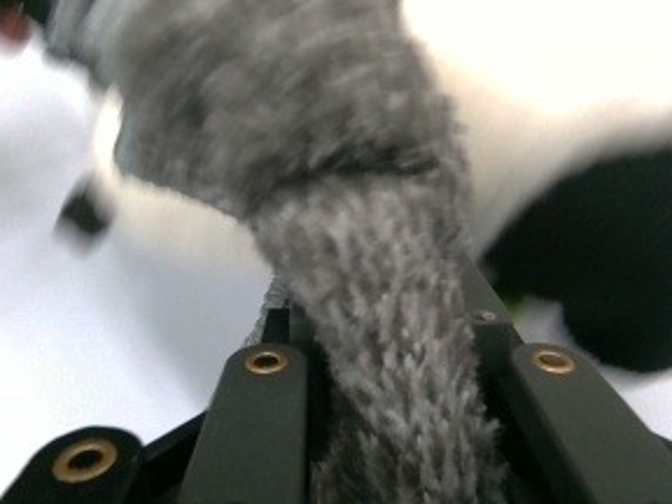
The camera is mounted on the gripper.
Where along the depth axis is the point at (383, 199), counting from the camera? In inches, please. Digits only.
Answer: 3
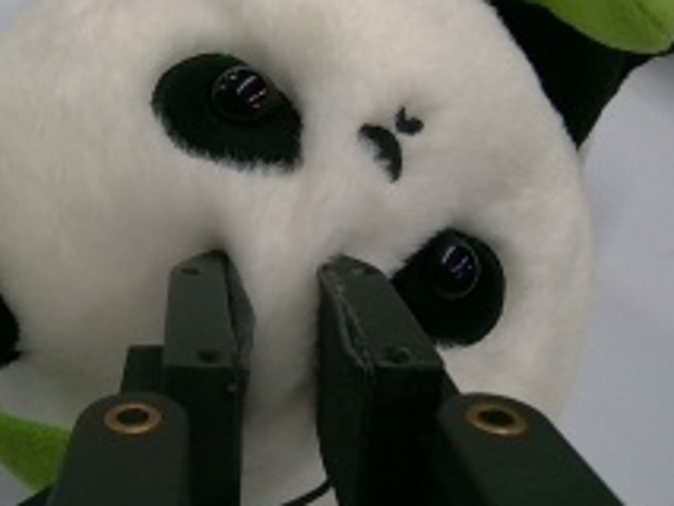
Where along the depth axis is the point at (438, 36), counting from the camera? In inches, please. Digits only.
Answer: 4
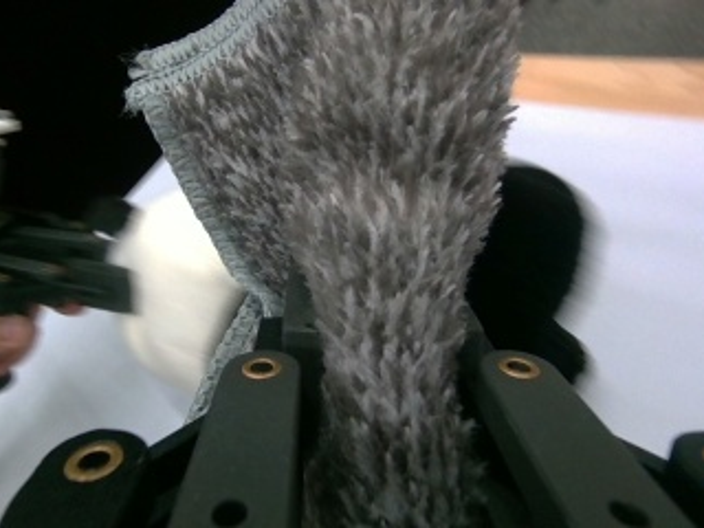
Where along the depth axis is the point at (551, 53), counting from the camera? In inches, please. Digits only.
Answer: 53
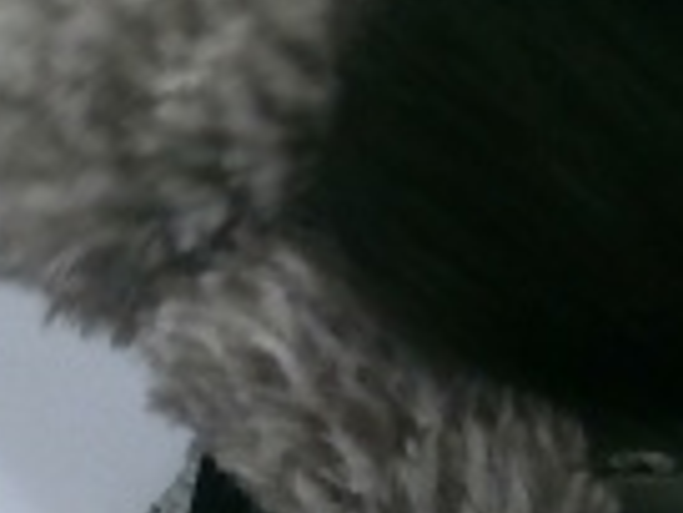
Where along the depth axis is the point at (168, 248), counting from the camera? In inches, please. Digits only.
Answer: 3
